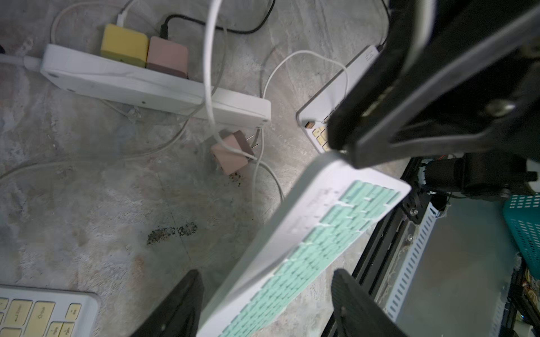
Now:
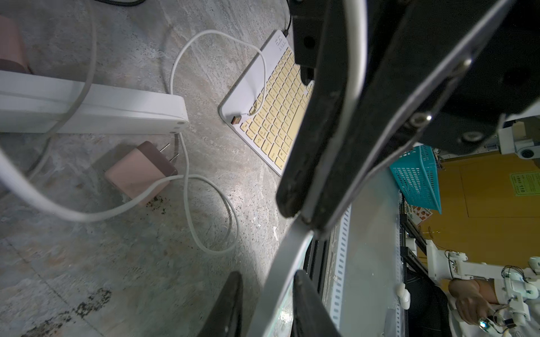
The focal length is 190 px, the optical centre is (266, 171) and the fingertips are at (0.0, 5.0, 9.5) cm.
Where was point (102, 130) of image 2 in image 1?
[215, 119]
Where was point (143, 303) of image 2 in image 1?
[213, 244]
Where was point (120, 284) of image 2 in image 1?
[203, 224]
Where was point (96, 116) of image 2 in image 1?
[215, 108]
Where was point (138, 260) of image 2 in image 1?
[216, 213]
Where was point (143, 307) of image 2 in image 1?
[212, 247]
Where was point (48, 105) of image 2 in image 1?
[193, 98]
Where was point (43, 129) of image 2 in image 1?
[187, 113]
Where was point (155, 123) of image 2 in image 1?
[247, 118]
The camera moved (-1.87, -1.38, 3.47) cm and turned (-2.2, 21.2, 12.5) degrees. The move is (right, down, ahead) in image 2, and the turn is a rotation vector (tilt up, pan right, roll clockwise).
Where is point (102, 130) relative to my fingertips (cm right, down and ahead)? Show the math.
In image 1: (215, 119)
Lens distortion: small
Without the rotation = (215, 119) rotated by (2.2, -21.2, -12.5) degrees = (112, 123)
Shift in x = 112 - 102 = 10 px
Pixels from centre = 112 - 266 = -154 px
Depth = (focal length · move right - pixels from centre · move ahead) / shift = (190 · (-1.87) - (-154) · 3.47) / 10 = (-355.3 - (-534.38)) / 10 = 179.08 / 10 = 17.9 cm
Right of the camera ≈ -15.5 cm
Down from the camera ≈ -3.6 cm
Offset = (right, down, depth) - fingertips = (-15.5, -3.6, 17.9) - (0.0, 5.0, 9.5) = (-15.5, -8.6, 8.4) cm
Between the fingers? no
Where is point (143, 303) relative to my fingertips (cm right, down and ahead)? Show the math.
In image 1: (213, 244)
Lens distortion: small
Without the rotation = (213, 244) rotated by (2.2, -21.2, -12.5) degrees = (148, 268)
Shift in y = 268 - 303 = -35 px
Pixels from centre = 268 - 171 = 97 px
Depth = (focal length · move down - pixels from centre · move ahead) / shift = (190 · (-1.38) - 97 · 3.47) / (-35) = (-262.2 - 336.59) / (-35) = -598.79 / (-35) = 17.1 cm
Right of the camera ≈ -11.1 cm
Down from the camera ≈ 11.1 cm
Offset = (right, down, depth) - fingertips = (-11.1, 11.1, 17.1) - (0.0, 5.0, 9.5) = (-11.1, 6.1, 7.6) cm
Between the fingers? no
